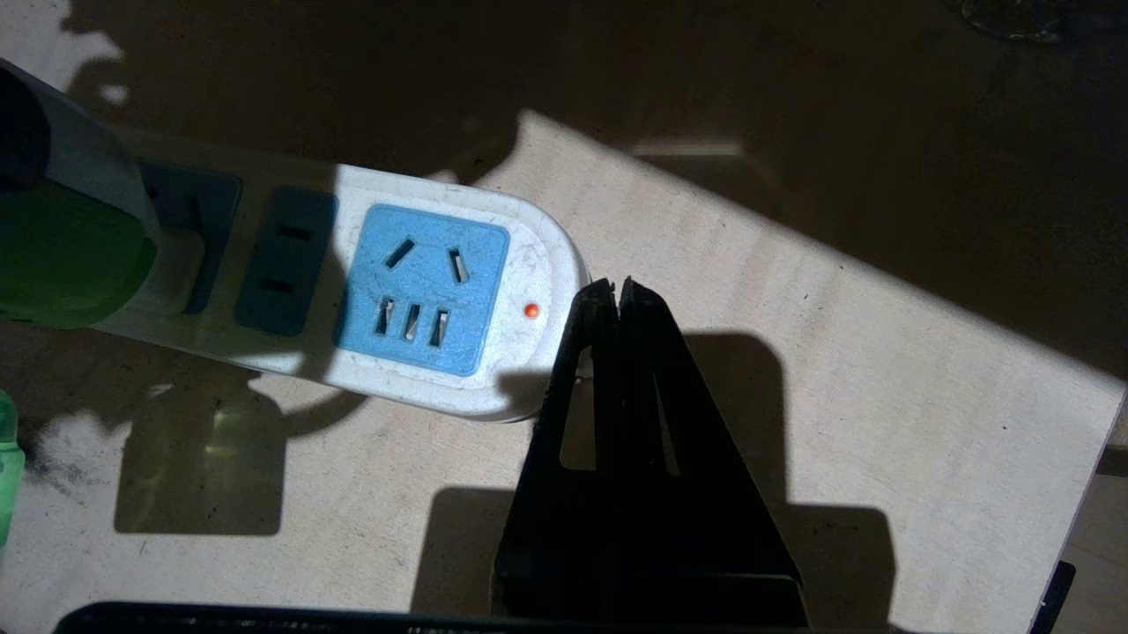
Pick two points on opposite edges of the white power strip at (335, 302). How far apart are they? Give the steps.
Actual span ≈ 5.0 cm
Edges: (320, 381), (362, 168)
Span in the image = sqrt((362 - 320)^2 + (381 - 168)^2) = 217 px
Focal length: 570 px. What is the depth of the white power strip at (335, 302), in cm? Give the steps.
Distance = focal length * actual span / span in the image = 570 * 5.0 / 217 = 13.1 cm
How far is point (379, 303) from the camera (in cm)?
12.6
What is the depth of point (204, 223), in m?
0.131
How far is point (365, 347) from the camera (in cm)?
12.5
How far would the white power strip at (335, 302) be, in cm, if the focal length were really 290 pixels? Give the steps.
Distance = focal length * actual span / span in the image = 290 * 5.0 / 217 = 6.7 cm
